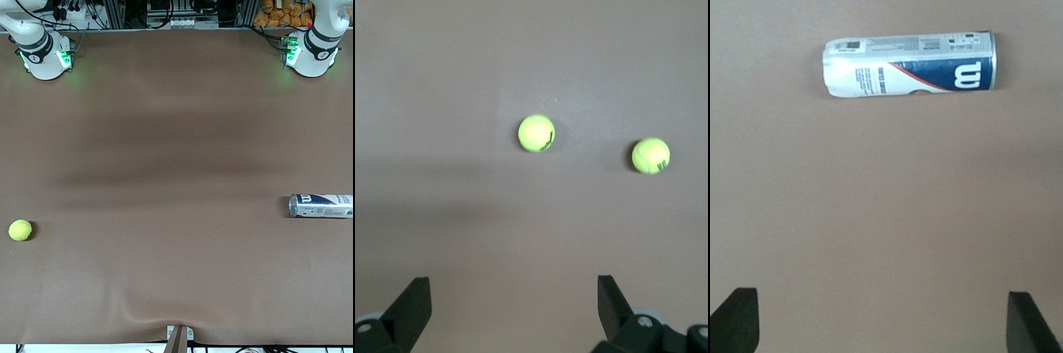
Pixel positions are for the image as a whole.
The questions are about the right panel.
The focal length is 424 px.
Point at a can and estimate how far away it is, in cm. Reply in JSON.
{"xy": [910, 65], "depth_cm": 50.6}
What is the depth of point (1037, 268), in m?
0.651
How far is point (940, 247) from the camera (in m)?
0.647
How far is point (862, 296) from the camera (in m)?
0.673
